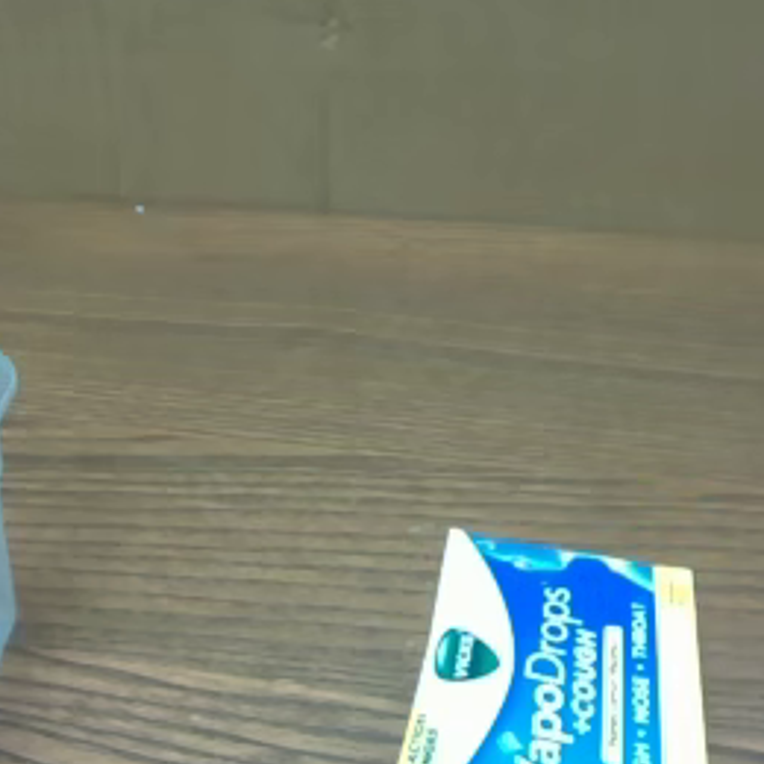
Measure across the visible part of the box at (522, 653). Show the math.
Physical span ≈ 7.9 cm
Opposite edges: (427, 653), (694, 653)
Apparent span = 694 − 427 = 267 px
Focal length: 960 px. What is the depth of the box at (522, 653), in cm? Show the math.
Depth = focal length × physical span ÷ apparent span = 960 × 7.9 ÷ 267 = 28.4 cm
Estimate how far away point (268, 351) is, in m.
0.489
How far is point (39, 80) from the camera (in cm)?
63.8
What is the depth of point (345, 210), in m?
0.646
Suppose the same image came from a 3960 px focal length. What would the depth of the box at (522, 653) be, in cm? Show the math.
Depth = focal length × physical span ÷ apparent span = 3960 × 7.9 ÷ 267 = 117.2 cm
